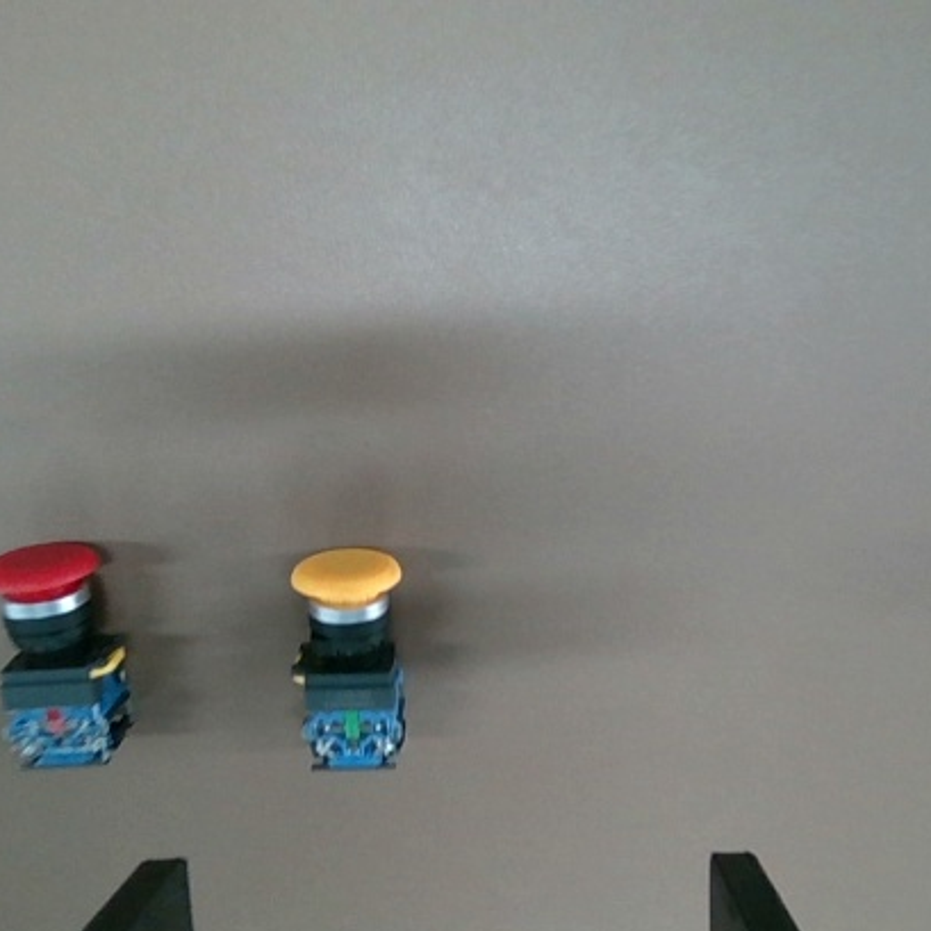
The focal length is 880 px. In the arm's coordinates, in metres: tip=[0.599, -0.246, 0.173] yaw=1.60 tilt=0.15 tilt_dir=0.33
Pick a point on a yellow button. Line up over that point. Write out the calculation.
Yellow button: pixel (347, 661)
Going straight down, the gripper lands at: (452, 582)
Offset right in the picture ≈ -0.040 m
Offset up in the picture ≈ -0.022 m
Picture right, in the arm's axes = (cos(yaw), sin(yaw)) = (cos(1.60), sin(1.60)) = (-0.029, 1.000)
Picture up, in the arm's axes = (-sin(yaw), cos(yaw)) = (-1.000, -0.029)
Move = offset right × picture right + offset up × picture up = -0.040 × (-0.029, 1.000) + (-0.022) × (-1.000, -0.029) = (0.023, -0.039) m
Goal = tip + move = (0.599, -0.246) + (0.023, -0.039) = (0.622, -0.285) m
Length of the move = √(0.023² + (-0.039)²) = 0.045 m
Lined up already (within 0.02 m)? 0.045 ≥ 0.02, so no
